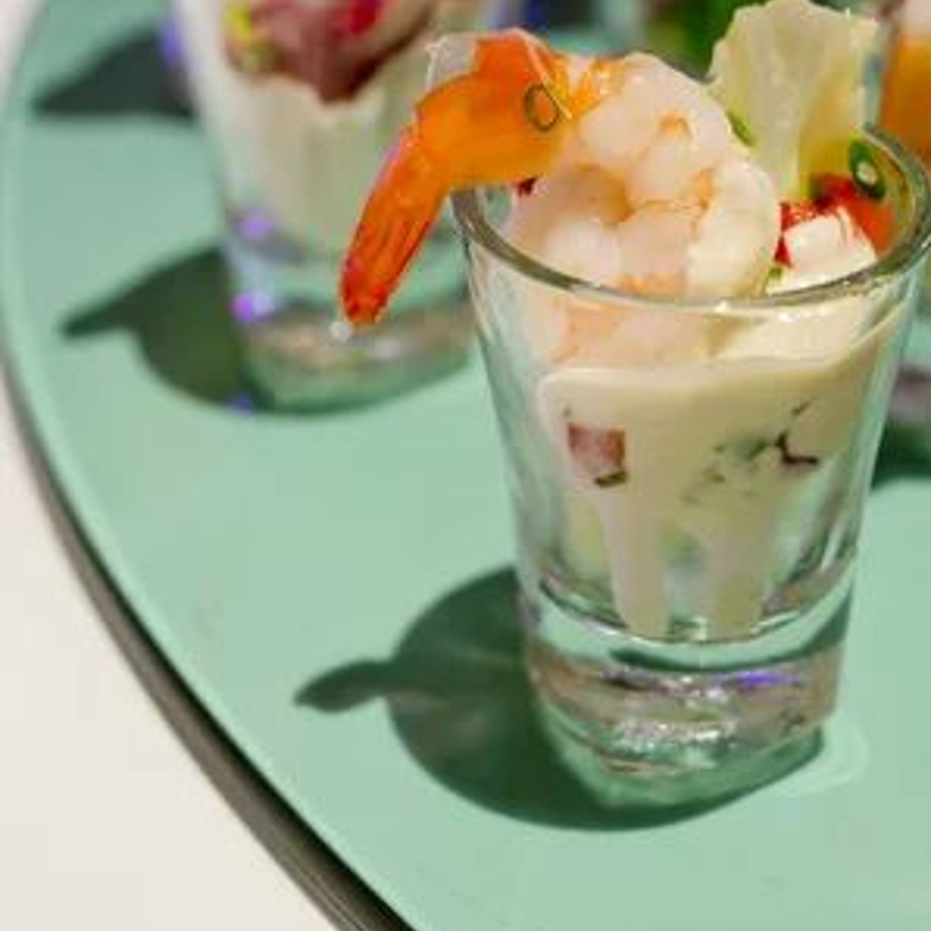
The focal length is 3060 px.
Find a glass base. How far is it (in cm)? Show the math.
Location: (682, 704)
Endpoints: (538, 707), (835, 701)
Span in the image = √((835 - 538)² + (707 - 701)²) = 297 px
Real span ≈ 3.3 cm
Depth = focal length × real span / span in the image = 3060 × 3.3 / 297 = 34.0 cm
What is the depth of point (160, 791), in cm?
33.4
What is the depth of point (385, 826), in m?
0.328
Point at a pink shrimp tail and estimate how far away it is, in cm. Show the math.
Location: (392, 229)
Endpoints: (354, 326), (420, 129)
Span in the image = √((420 - 354)² + (326 - 129)²) = 208 px
Real span ≈ 2.1 cm
Depth = focal length × real span / span in the image = 3060 × 2.1 / 208 = 30.9 cm
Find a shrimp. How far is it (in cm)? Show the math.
Location: (582, 170)
Endpoints: (385, 167), (773, 189)
Span in the image = √((773 - 385)² + (189 - 167)²) = 389 px
Real span ≈ 4.0 cm
Depth = focal length × real span / span in the image = 3060 × 4.0 / 389 = 31.5 cm
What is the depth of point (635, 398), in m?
0.315
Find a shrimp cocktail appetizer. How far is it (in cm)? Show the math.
Location: (673, 363)
Endpoints: (648, 57), (710, 788)
Span in the image = √((710 - 648)² + (788 - 57)²) = 734 px
Real span ≈ 7.8 cm
Depth = focal length × real span / span in the image = 3060 × 7.8 / 734 = 32.5 cm
